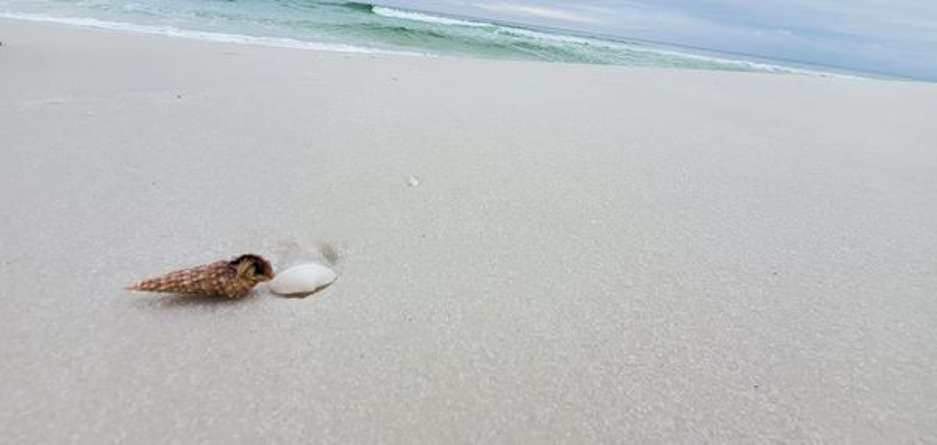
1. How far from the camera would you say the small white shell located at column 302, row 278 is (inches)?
7.6 inches
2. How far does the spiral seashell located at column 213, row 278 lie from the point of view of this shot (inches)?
7.1 inches
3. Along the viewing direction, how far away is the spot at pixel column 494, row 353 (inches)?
6.8 inches
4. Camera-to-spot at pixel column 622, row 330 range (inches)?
7.3 inches
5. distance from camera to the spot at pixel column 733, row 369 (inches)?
6.8 inches
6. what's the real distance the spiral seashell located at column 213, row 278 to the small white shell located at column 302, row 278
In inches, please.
1.0 inches
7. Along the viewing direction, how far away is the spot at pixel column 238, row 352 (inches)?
6.6 inches
